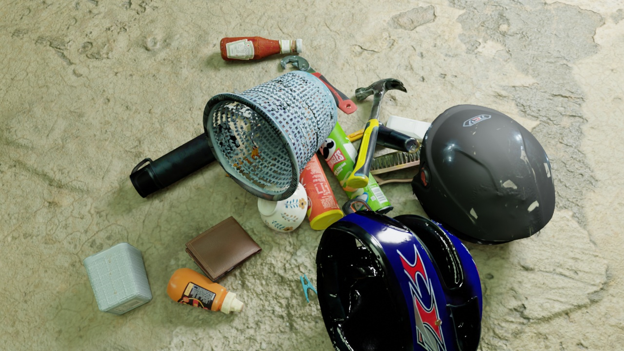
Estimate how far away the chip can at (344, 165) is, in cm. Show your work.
Opposite edges: (332, 130), (384, 213)
Physical size parallel to the image plane ≈ 20.9 cm
Size in pixels = √((384 - 332)² + (213 - 130)²) = 98 px
Focal length ≈ 450 px
Distance from the camera = focal length · physical size / size in pixels = 450 · 20.9 / 98 = 96.0 cm
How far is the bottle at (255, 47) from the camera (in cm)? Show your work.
Opposite edges: (220, 49), (302, 46)
Physical size parallel to the image plane ≈ 20.7 cm
Size in pixels = √((302 - 220)² + (49 - 46)²) = 82 px
Distance from the camera = focal length · physical size / size in pixels = 450 · 20.7 / 82 = 113.6 cm
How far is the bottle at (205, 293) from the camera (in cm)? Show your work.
Opposite edges: (169, 281), (243, 306)
Physical size parallel to the image plane ≈ 15.4 cm
Size in pixels = √((243 - 169)² + (306 - 281)²) = 78 px
Distance from the camera = focal length · physical size / size in pixels = 450 · 15.4 / 78 = 88.8 cm
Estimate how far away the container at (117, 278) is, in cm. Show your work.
Opposite edges: (109, 248), (131, 310)
Physical size parallel to the image plane ≈ 13.0 cm
Size in pixels = √((131 - 109)² + (310 - 248)²) = 66 px
Distance from the camera = focal length · physical size / size in pixels = 450 · 13.0 / 66 = 88.6 cm
